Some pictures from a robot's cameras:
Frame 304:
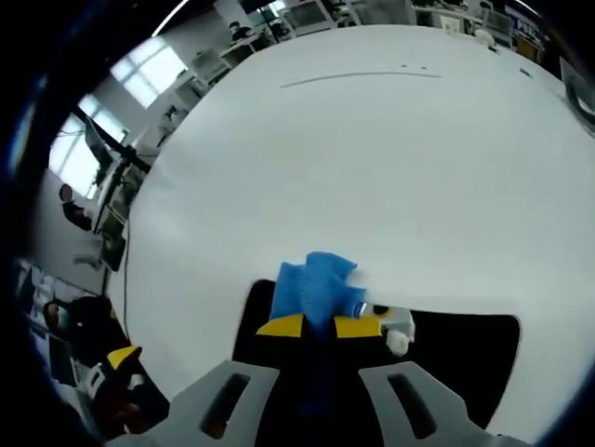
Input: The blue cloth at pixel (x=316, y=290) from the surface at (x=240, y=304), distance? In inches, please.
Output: Roughly 3.7 inches.
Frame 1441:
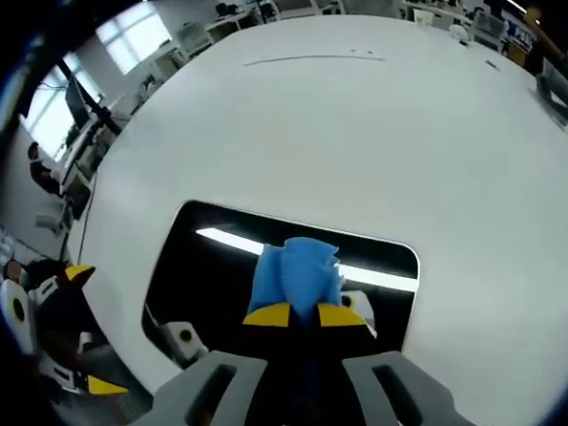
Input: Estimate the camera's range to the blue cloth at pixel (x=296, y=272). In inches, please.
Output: Somewhere near 4.3 inches.
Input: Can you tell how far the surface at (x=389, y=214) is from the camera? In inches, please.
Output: 5.7 inches or so.
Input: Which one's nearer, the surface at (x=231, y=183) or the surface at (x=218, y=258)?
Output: The surface at (x=218, y=258) is nearer.
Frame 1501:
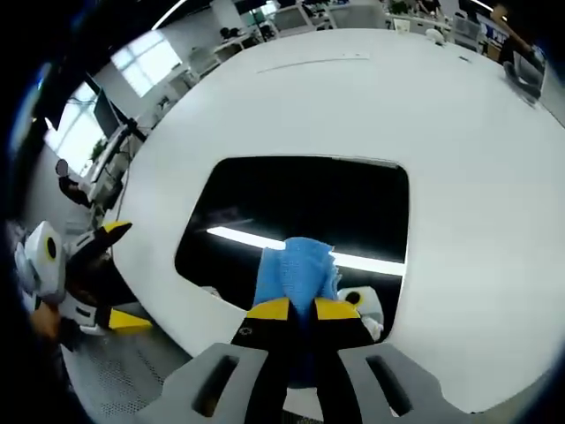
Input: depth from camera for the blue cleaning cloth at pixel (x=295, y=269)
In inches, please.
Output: 4.3 inches, roughly.
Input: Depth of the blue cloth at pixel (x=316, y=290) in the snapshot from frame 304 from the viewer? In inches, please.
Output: Somewhere near 4.2 inches.
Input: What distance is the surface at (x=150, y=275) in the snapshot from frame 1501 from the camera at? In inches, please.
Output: 7.8 inches or so.
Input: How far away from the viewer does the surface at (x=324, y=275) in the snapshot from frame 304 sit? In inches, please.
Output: Maybe 4.5 inches.
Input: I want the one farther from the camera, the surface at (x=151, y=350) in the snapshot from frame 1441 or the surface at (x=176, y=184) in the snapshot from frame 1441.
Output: The surface at (x=176, y=184) in the snapshot from frame 1441 is farther.
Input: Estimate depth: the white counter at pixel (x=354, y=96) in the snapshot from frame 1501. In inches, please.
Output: Its depth is about 9.0 inches.
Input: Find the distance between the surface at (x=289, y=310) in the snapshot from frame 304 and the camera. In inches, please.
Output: It's about 4.3 inches away.
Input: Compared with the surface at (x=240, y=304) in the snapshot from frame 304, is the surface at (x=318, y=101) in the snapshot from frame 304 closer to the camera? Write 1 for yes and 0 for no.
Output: 0
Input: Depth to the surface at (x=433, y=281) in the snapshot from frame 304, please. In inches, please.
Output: Approximately 4.6 inches.
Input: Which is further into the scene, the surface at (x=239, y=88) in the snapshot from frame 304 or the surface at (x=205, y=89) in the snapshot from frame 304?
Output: That would be the surface at (x=205, y=89) in the snapshot from frame 304.
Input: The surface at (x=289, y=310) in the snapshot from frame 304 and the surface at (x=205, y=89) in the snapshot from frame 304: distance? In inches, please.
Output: Just about 138.8 inches.
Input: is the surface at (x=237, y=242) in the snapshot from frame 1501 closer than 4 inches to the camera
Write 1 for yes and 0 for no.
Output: 0
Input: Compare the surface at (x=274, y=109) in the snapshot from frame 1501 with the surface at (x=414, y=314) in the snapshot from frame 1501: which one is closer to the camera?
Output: Pretty sure it's the surface at (x=414, y=314) in the snapshot from frame 1501.
